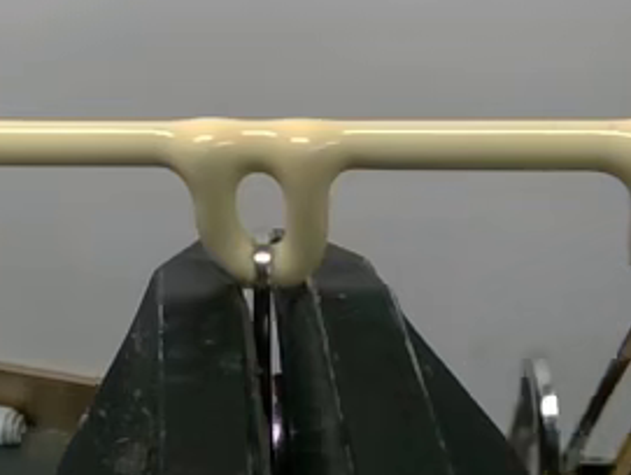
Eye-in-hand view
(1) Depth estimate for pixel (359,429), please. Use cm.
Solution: 6.9
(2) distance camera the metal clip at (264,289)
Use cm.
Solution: 8.7
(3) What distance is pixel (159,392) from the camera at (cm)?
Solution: 7.1
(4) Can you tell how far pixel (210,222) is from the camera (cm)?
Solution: 8.5
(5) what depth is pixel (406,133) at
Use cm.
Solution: 8.4
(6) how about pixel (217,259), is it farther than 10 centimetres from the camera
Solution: no
